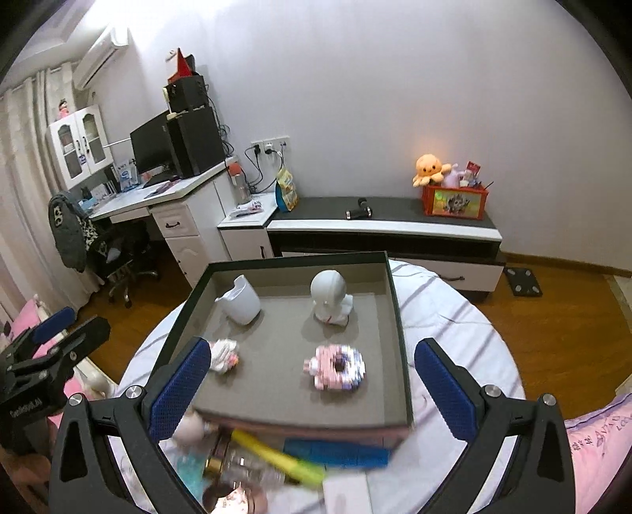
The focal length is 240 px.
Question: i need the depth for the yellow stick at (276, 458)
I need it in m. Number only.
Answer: 0.173

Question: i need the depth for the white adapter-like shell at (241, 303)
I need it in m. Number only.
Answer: 0.310

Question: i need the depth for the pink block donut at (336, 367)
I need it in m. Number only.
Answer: 0.241

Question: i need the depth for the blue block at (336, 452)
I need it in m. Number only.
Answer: 0.179

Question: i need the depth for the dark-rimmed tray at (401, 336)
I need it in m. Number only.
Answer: 0.223

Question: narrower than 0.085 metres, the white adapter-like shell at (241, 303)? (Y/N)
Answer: Y.

